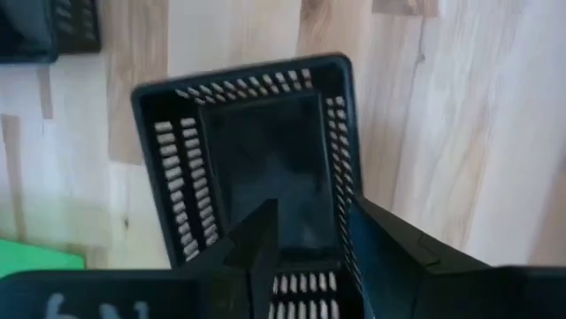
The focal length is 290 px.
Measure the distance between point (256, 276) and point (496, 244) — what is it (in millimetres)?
199

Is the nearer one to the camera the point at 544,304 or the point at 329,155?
the point at 544,304

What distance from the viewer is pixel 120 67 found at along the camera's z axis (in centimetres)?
19.9

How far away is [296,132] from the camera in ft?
0.633

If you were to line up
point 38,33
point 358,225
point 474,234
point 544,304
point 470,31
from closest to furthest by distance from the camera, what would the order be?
1. point 544,304
2. point 358,225
3. point 38,33
4. point 470,31
5. point 474,234

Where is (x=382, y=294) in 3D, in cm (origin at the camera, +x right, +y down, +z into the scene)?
(2.6, 3.6, 7.7)

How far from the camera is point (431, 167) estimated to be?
187 mm

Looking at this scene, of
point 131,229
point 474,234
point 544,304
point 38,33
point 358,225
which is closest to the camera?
point 544,304

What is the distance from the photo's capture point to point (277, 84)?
0.165 meters

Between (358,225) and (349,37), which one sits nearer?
(358,225)

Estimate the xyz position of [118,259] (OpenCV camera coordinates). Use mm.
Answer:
(-139, 80, 232)

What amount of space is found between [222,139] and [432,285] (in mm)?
167

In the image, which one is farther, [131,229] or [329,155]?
[131,229]

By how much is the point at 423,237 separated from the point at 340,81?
0.089 m

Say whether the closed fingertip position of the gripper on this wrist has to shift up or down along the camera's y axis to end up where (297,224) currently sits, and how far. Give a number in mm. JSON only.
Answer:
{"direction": "down", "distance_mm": 27}

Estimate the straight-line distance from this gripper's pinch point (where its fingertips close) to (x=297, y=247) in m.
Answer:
0.111

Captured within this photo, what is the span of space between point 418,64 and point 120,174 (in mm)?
224

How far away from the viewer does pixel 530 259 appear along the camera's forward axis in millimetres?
191

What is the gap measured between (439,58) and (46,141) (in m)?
0.287

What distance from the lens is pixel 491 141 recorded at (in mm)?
179

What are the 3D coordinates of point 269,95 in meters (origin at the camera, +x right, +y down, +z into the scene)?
(-0.012, -0.043, 0.186)

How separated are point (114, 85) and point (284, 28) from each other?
0.128 m

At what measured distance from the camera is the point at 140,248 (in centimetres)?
22.8

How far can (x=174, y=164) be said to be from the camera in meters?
0.169

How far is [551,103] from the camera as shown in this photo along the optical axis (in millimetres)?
171

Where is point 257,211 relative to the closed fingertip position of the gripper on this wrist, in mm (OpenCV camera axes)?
(-20, -3, -18)

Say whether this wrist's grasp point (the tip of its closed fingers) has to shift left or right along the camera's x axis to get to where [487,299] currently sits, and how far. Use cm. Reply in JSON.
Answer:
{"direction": "right", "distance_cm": 2.0}
